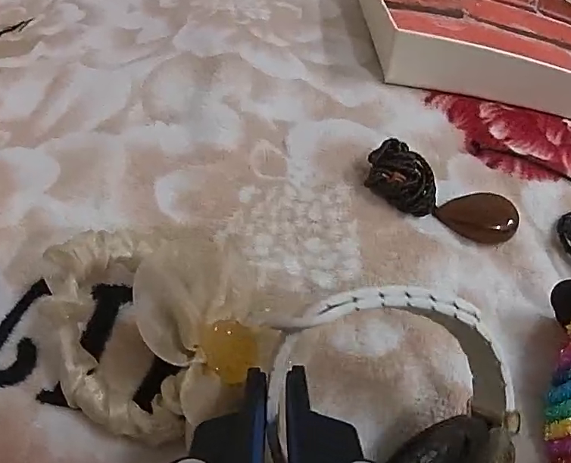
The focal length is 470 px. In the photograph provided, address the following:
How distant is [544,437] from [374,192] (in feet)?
0.398

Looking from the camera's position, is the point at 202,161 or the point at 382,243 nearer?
the point at 382,243

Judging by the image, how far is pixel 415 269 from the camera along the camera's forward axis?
0.177m

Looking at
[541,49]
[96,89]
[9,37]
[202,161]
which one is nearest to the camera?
[202,161]

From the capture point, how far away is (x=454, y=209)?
19.6 centimetres

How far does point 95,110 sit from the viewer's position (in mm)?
228

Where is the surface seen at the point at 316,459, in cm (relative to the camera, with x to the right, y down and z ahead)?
(0.6, 4.4, 8.3)

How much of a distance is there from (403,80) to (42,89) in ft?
0.689

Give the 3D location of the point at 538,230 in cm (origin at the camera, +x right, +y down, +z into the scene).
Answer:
(11.9, -0.2, 19.8)

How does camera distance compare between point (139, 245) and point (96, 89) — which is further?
point (96, 89)

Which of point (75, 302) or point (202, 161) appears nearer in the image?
point (75, 302)

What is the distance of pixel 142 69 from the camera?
0.837 feet

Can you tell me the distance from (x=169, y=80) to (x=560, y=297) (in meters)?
0.220

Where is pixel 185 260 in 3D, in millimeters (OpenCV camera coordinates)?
(-29, 8, 133)

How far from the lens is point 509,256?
0.612 ft

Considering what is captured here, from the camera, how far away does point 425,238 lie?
0.188 meters

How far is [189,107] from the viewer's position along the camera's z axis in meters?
0.230

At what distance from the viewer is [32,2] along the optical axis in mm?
339

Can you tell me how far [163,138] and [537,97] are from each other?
0.220m

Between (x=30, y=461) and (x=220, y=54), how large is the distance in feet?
0.777

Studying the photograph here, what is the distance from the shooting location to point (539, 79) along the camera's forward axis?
240 mm

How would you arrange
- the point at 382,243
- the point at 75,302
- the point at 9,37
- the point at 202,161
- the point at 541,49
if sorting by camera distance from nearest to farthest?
the point at 75,302 < the point at 382,243 < the point at 202,161 < the point at 9,37 < the point at 541,49

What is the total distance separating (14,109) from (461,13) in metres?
0.349
